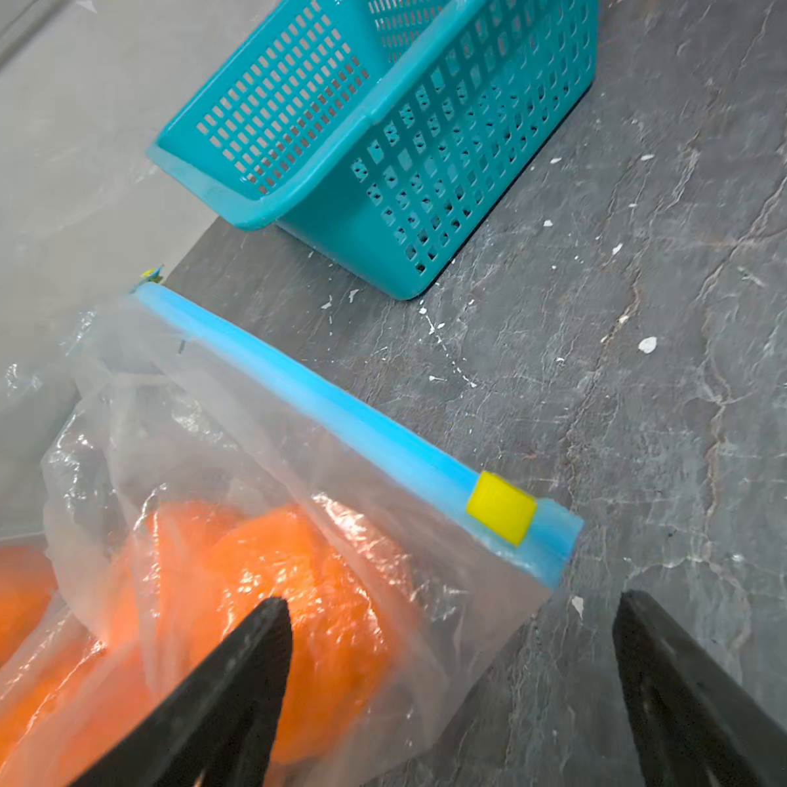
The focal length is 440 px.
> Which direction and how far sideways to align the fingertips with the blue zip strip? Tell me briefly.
From here, 6mm left.
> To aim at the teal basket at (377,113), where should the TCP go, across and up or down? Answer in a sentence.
Shift it 30mm left and 96mm up.
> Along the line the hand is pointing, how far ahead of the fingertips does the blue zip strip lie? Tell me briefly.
25mm more.
